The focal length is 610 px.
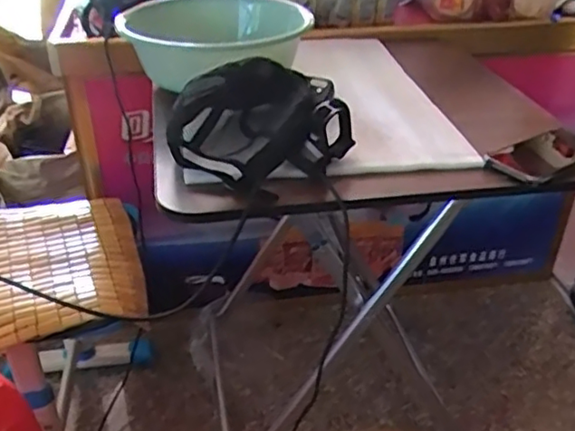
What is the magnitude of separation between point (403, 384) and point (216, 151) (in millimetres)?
890

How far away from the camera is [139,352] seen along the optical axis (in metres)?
1.363

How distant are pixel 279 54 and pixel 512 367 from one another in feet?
3.163

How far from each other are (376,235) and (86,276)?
717 millimetres

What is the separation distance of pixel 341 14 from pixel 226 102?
55.9cm

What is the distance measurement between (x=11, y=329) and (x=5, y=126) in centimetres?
85.8

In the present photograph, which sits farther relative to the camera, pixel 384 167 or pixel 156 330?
pixel 156 330

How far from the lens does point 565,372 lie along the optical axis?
4.602 feet

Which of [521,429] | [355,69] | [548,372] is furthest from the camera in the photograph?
[548,372]

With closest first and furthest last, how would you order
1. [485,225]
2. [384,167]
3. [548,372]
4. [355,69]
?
[384,167] → [355,69] → [548,372] → [485,225]

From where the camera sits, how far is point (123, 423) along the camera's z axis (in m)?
1.306

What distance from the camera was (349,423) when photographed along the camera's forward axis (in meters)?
1.271

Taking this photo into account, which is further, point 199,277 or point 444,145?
point 199,277

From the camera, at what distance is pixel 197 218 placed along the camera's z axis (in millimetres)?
683

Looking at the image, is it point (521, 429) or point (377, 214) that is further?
point (377, 214)

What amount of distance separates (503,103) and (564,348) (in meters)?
0.743

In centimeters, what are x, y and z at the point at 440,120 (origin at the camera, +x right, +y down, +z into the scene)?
(22.6, -14.0, 90.5)

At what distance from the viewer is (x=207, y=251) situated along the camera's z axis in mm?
1438

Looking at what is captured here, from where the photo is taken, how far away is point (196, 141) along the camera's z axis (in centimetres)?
71.3

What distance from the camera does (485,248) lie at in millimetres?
1595

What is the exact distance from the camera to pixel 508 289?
1.665 meters

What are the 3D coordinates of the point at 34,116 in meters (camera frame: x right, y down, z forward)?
(-0.686, -0.269, 1.666)

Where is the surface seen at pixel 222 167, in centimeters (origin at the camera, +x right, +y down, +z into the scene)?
(-7.8, -5.7, 73.8)
